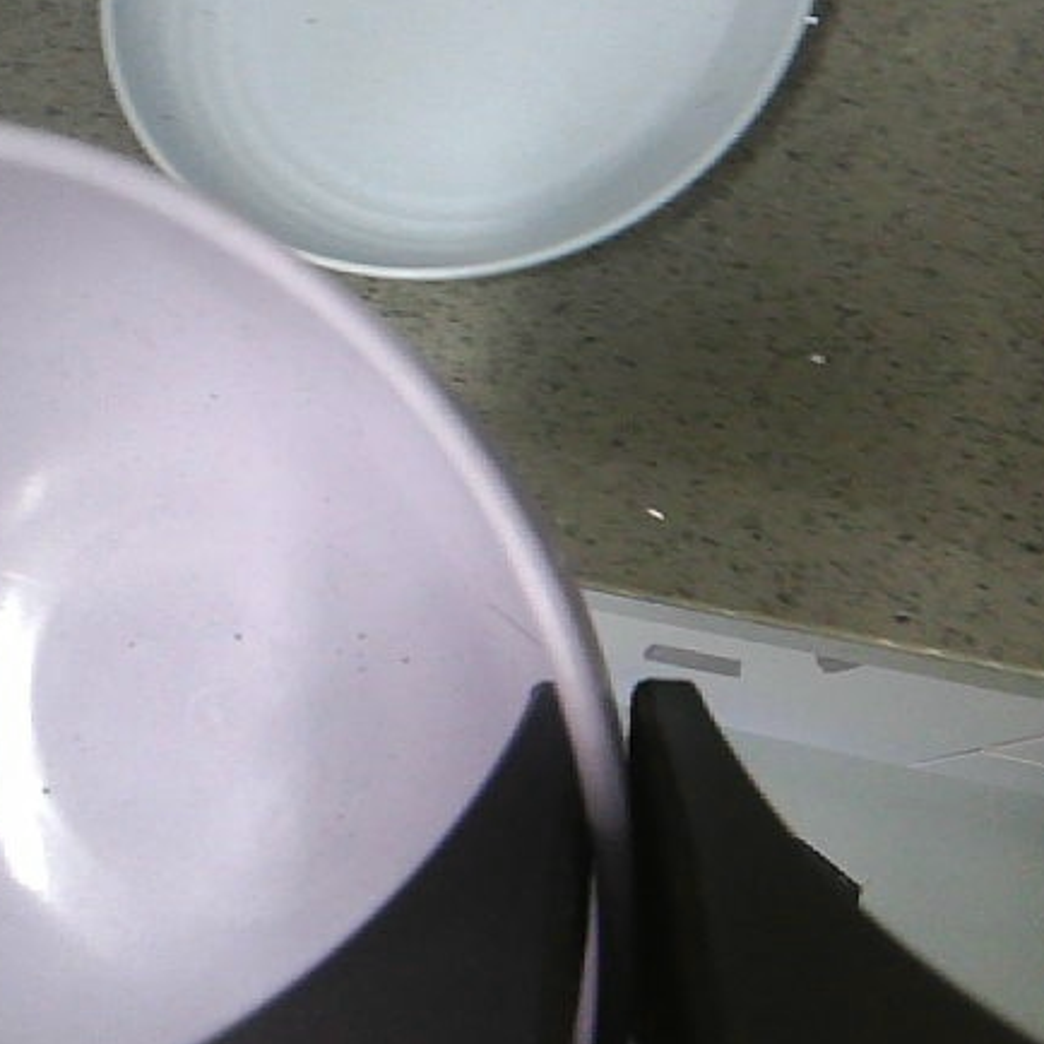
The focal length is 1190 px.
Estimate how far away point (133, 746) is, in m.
0.161
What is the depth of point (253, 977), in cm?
15.4
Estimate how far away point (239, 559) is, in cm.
15.7
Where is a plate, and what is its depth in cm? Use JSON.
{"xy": [451, 75], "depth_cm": 38.1}
